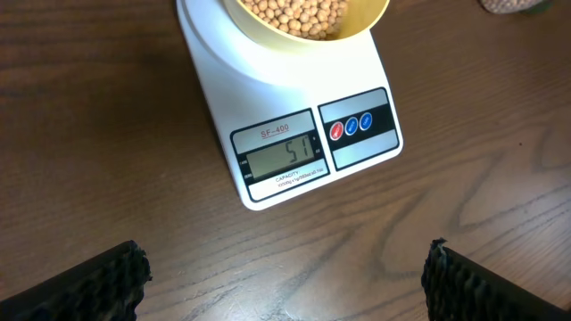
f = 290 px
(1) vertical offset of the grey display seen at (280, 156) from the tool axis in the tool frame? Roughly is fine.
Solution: 2 cm down.
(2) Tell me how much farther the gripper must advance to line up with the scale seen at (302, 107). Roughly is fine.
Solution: 15 cm.
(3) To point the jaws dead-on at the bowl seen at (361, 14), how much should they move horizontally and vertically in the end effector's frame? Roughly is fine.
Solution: 5 cm right and 8 cm up.
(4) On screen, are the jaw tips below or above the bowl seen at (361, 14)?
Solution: Below.
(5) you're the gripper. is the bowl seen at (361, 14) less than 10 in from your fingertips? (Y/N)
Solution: Y.
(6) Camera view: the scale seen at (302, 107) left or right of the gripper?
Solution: Right.
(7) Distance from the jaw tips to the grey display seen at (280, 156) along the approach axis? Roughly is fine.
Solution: 13 cm.
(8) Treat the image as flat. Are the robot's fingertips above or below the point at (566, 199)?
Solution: Below.
